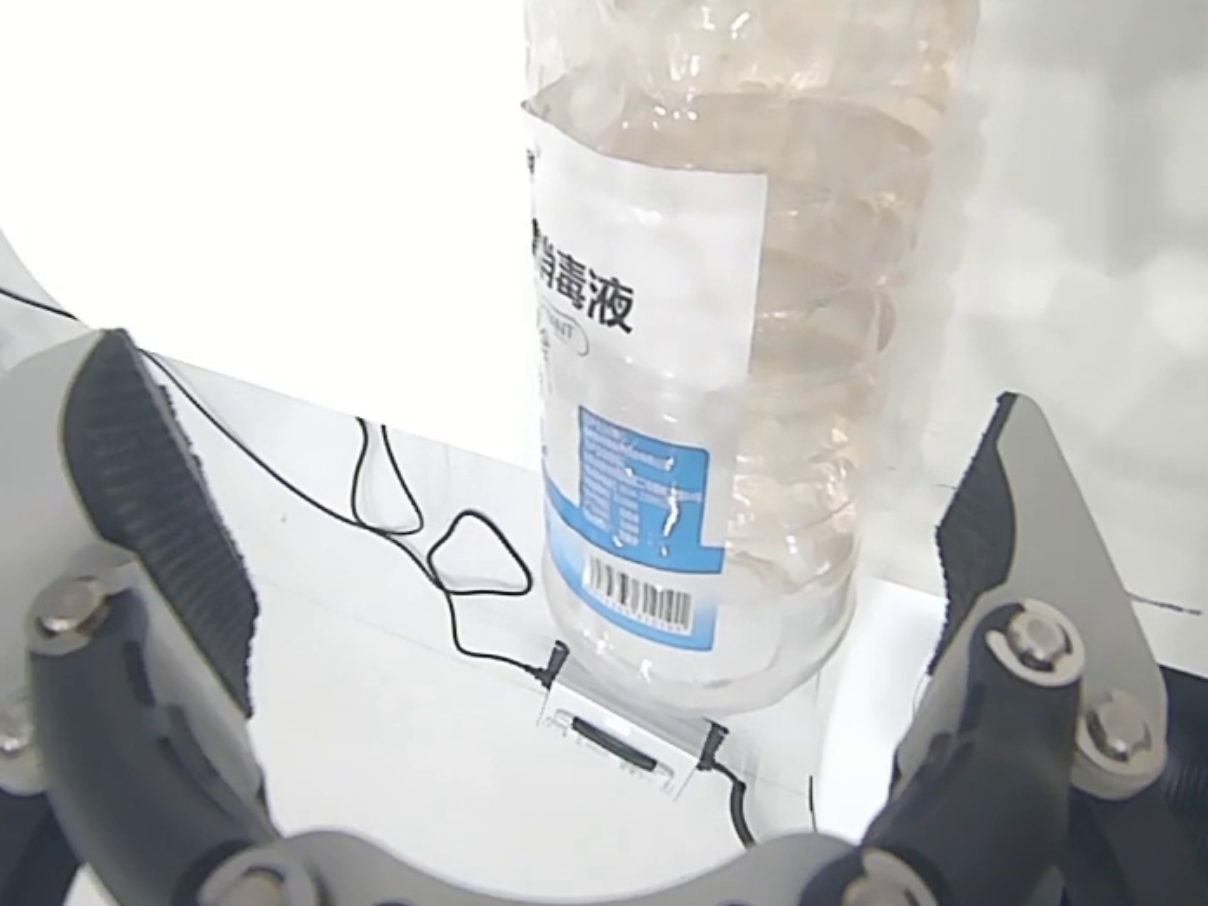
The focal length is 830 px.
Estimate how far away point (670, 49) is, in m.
0.099
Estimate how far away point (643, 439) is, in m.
0.122
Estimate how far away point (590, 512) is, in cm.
13.4
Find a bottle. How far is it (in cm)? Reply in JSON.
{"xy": [745, 37], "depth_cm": 9.7}
